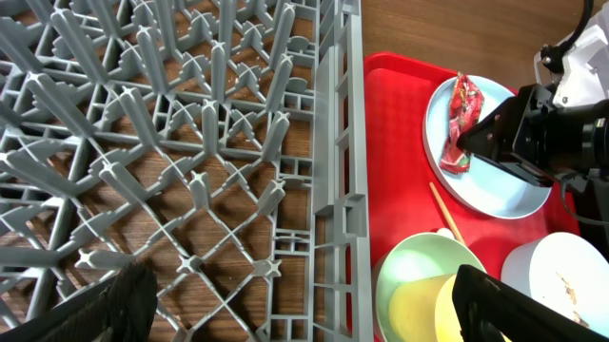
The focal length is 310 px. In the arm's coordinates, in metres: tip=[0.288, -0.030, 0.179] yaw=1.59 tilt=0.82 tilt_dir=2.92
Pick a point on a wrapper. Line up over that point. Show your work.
Wrapper: pixel (462, 114)
Spot straight below the gripper: (250, 279)
Offset right in the image ≈ 0.232 m
Offset up in the image ≈ 0.184 m
Image right, in the arm's axes = (cos(yaw), sin(yaw)) = (cos(1.59), sin(1.59)) = (-0.019, 1.000)
Image up, in the arm's axes = (-sin(yaw), cos(yaw)) = (-1.000, -0.019)
Move = offset right × image right + offset up × image up = 0.232 × (-0.019, 1.000) + 0.184 × (-1.000, -0.019) = (-0.188, 0.229) m
Target = tip + move = (0.288, -0.030) + (-0.188, 0.229) = (0.100, 0.199) m
Length of the move = √((-0.188)² + 0.229²) = 0.296 m
Lined up to begin with (within 0.02 m)? 0.296 ≥ 0.02, so no
